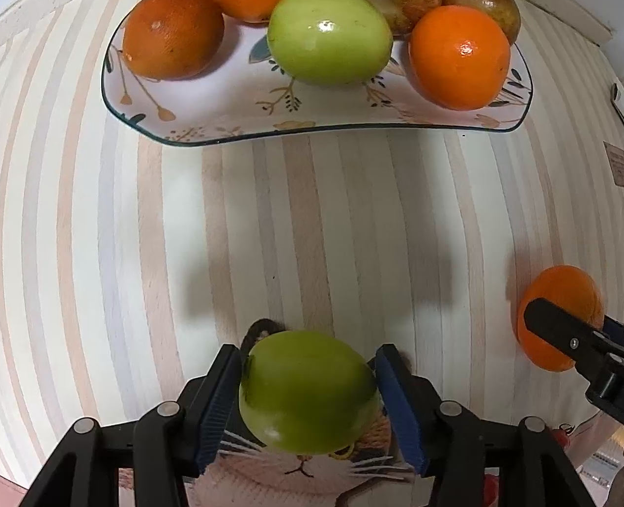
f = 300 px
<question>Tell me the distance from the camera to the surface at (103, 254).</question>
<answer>0.139 m.</answer>
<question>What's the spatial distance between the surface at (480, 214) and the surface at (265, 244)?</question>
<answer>0.128 m.</answer>
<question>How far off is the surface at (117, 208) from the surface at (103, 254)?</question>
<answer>0.027 m.</answer>
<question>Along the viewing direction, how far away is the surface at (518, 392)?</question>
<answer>0.157 m.</answer>
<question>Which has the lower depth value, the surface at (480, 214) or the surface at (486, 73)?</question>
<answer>The surface at (486, 73).</answer>
